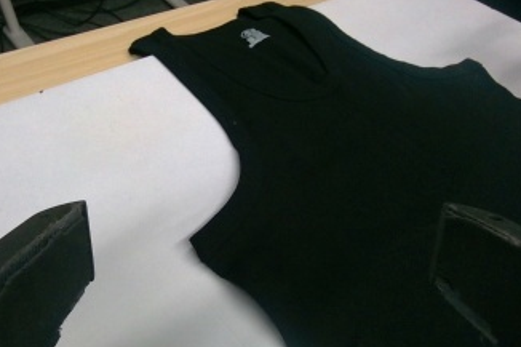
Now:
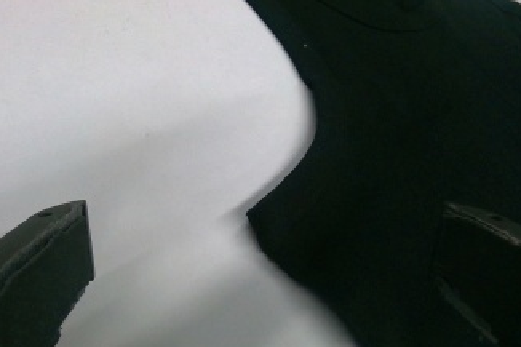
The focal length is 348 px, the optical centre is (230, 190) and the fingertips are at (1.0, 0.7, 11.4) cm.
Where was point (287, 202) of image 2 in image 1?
[216, 231]
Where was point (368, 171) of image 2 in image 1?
[275, 205]
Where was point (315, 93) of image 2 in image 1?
[241, 156]
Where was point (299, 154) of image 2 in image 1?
[226, 199]
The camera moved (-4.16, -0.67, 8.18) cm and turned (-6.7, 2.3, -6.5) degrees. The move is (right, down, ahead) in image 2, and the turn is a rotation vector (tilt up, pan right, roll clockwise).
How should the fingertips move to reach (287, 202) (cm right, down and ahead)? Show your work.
Match in image 1: (216, 231)
Lens distortion: small
Without the rotation = (216, 231) rotated by (6.7, -2.3, 6.5) degrees = (200, 188)
Disparity in x = 200 - 287 = -87 px
Pixels from centre = 200 - 230 = -30 px
Depth = (focal length * move right - pixels from centre * move ahead) / disparity = (348 * (-4.16) - (-30) * 8.18) / (-87) = (-1447.68 - (-245.4)) / (-87) = -1202.28 / (-87) = 13.8 cm
Right of the camera = (x - centre x) * depth / focal length = (287 - 230) * 13.8 / 348 = 2.3 cm
Down from the camera = (y - centre y) * depth / focal length = (202 - 190) * 13.8 / 348 = 0.5 cm
Offset = (right, down, depth) - fingertips = (2.3, 0.5, 13.8) - (1.0, 0.7, 11.4) = (1.3, -0.2, 2.4) cm
Between the fingers? no
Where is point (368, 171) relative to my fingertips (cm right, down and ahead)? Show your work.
Match in image 1: (275, 205)
Lens distortion: small
Without the rotation = (275, 205) rotated by (6.7, -2.3, 6.5) degrees = (261, 169)
Disparity in x = 261 - 368 = -107 px
Pixels from centre = 261 - 230 = 31 px
Depth = (focal length * move right - pixels from centre * move ahead) / disparity = (348 * (-4.16) - 31 * 8.18) / (-107) = (-1447.68 - 253.58) / (-107) = -1701.26 / (-107) = 15.9 cm
Right of the camera = (x - centre x) * depth / focal length = (368 - 230) * 15.9 / 348 = 6.3 cm
Down from the camera = (y - centre y) * depth / focal length = (171 - 190) * 15.9 / 348 = -0.9 cm
Offset = (right, down, depth) - fingertips = (6.3, -0.9, 15.9) - (1.0, 0.7, 11.4) = (5.3, -1.6, 4.5) cm
Between the fingers? no
